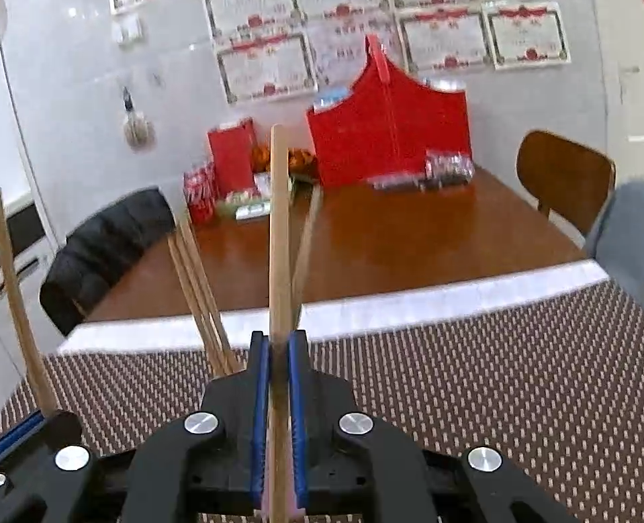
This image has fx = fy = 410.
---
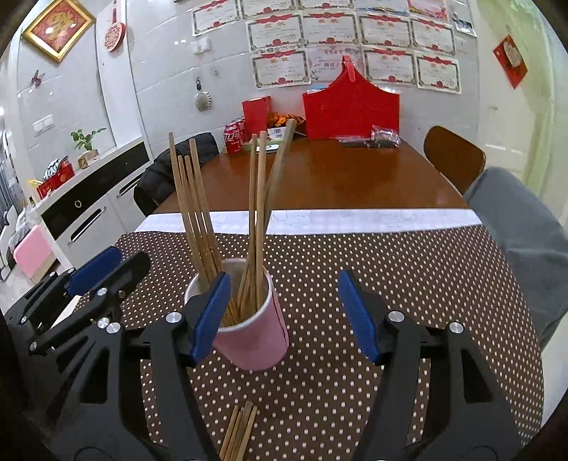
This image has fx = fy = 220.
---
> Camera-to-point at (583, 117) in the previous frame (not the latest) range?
Somewhere near 110.8 cm.
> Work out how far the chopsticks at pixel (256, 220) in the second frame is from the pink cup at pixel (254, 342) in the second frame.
It comes to 10.5 cm.
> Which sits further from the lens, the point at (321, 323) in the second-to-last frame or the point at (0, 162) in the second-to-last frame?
The point at (0, 162) in the second-to-last frame.
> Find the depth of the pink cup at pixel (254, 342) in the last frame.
It's about 16.1 cm away.
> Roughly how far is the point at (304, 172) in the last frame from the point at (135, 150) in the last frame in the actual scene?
Around 117.6 cm.
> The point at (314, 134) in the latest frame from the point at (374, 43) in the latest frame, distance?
It comes to 57.7 cm.
